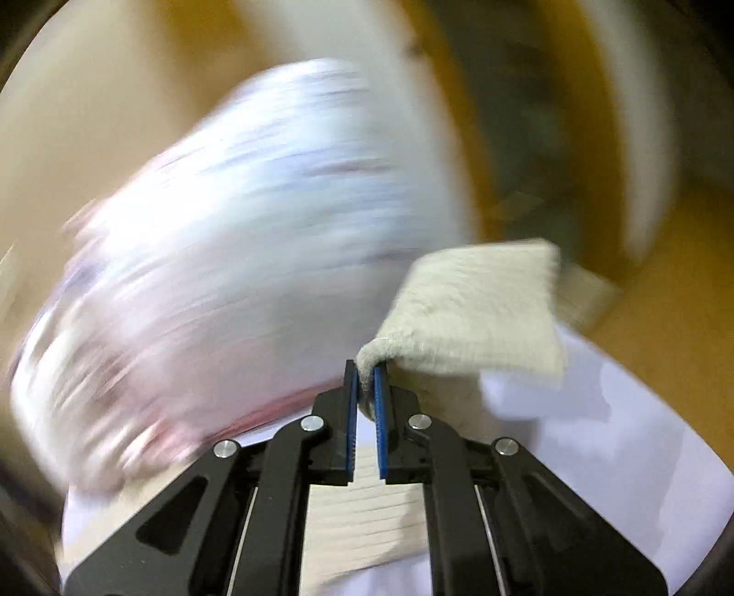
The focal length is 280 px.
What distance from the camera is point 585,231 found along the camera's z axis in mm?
1065

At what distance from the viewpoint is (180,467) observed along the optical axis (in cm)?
29.7

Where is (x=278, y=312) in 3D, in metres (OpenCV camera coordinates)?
(-0.089, 0.011, 0.286)

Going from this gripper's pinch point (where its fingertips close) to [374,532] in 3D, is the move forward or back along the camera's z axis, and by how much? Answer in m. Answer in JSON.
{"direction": "forward", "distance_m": 0.042}

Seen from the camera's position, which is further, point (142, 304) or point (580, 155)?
point (580, 155)

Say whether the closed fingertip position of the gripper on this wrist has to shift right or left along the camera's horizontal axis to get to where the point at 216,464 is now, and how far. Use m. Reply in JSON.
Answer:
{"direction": "left", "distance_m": 0.038}

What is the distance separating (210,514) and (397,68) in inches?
16.45

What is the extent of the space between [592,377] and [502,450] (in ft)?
0.76

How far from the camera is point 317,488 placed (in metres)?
0.23

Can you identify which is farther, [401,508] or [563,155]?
[563,155]

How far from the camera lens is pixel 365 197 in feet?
0.90

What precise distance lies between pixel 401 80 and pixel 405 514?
46.1 centimetres

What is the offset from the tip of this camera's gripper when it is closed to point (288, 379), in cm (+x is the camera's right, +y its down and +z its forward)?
(-9.4, 5.8, 20.2)

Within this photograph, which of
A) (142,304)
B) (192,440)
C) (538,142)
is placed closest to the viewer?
(142,304)

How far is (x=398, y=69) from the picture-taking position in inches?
10.47

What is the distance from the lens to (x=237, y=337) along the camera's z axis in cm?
28.5

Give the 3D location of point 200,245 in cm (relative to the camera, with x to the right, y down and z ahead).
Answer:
(-17.2, -6.0, 25.6)

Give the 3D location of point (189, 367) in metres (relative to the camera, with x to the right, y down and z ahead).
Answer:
(-0.212, 0.079, 0.287)

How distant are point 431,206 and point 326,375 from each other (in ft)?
0.80

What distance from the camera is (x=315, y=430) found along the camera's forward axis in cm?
7.2

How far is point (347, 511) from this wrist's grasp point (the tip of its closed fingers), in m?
0.17

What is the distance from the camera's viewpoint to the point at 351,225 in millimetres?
277

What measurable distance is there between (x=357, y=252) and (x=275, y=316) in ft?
0.35

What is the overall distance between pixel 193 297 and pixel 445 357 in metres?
0.27

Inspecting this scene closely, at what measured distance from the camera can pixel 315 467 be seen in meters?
0.06

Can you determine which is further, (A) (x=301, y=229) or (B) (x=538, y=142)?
(B) (x=538, y=142)

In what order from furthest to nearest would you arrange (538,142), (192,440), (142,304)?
1. (538,142)
2. (192,440)
3. (142,304)
